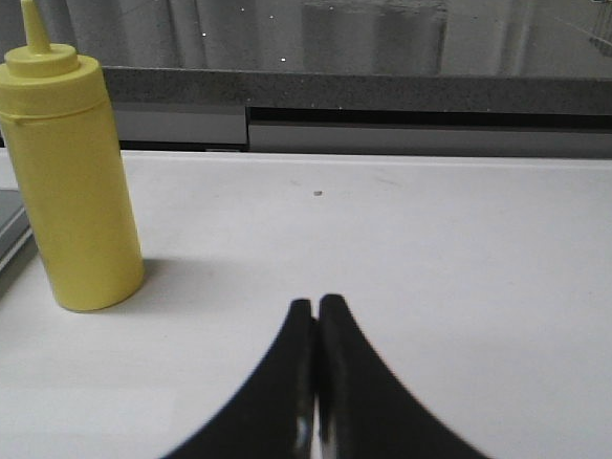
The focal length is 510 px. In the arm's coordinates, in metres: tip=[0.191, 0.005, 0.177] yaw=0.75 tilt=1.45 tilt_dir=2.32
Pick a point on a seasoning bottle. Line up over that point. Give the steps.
Seasoning bottle: pixel (69, 166)
Going straight down, the gripper lands: below the image
Offset right in the image: about -0.149 m
Offset up in the image: about 0.188 m
Image right, in the arm's axes = (cos(yaw), sin(yaw)) = (cos(0.75), sin(0.75)) = (0.732, 0.682)
Image up, in the arm's axes = (-sin(yaw), cos(yaw)) = (-0.682, 0.732)
Move = offset right * image right + offset up * image up = -0.149 * (0.732, 0.682) + 0.188 * (-0.682, 0.732) = (-0.237, 0.036) m
Goal = tip + move = (0.191, 0.005) + (-0.237, 0.036) = (-0.046, 0.041) m
Distance to move = sqrt((-0.237)^2 + 0.036^2) = 0.240 m
Lined up before the move (within 0.02 m)? 0.240 >= 0.02, so no
